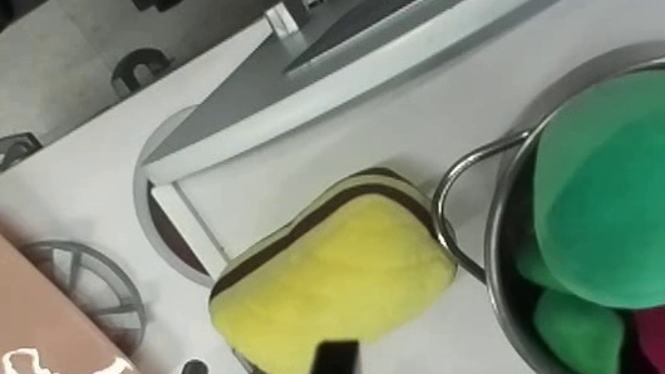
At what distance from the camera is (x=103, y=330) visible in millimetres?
798

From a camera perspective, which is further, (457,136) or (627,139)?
(457,136)

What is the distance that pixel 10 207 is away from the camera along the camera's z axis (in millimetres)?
790

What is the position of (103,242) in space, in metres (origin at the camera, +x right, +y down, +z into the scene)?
(-0.186, 0.048, 0.787)

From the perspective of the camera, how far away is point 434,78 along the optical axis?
322 millimetres

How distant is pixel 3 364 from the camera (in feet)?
2.678

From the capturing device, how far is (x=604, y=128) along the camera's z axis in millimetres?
229

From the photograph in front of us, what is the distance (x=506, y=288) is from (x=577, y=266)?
0.061m

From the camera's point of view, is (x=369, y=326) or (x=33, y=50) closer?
(x=369, y=326)

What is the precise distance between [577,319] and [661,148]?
8.3 centimetres

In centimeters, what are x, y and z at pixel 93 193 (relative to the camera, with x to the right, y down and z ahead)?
(-19.0, 0.7, 77.6)

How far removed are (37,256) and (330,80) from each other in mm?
573

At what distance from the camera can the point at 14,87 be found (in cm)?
125.2

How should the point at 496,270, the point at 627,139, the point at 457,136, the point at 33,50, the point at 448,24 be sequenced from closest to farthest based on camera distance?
1. the point at 627,139
2. the point at 448,24
3. the point at 496,270
4. the point at 457,136
5. the point at 33,50

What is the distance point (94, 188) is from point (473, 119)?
0.511m

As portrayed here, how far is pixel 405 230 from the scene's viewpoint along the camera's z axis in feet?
0.979

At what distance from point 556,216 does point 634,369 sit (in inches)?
3.41

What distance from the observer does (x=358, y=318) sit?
306 mm

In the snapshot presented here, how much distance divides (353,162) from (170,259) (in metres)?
0.466

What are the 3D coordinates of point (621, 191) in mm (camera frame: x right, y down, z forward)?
(72, 1, 222)

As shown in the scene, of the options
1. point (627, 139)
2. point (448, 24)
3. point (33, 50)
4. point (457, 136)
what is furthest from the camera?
point (33, 50)

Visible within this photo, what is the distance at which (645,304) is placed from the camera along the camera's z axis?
23.1cm

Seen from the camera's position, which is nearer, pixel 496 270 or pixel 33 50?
pixel 496 270
